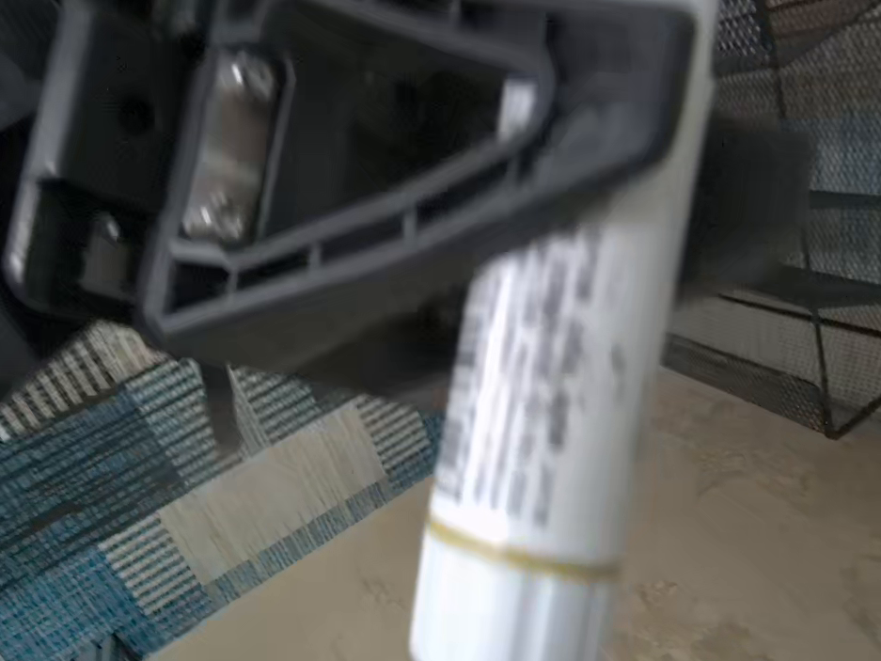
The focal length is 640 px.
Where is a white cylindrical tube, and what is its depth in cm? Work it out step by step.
Position in the image: (564, 326)
Edge pixels: (487, 266), (671, 301)
Apparent size = sqrt((671 - 487)^2 + (301 - 266)^2) = 187 px
Physical size ≈ 2.2 cm
Depth = focal length * physical size / apparent size = 640 * 2.2 / 187 = 7.5 cm
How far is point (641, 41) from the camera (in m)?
0.061
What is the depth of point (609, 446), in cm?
7.1
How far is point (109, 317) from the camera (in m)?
0.117
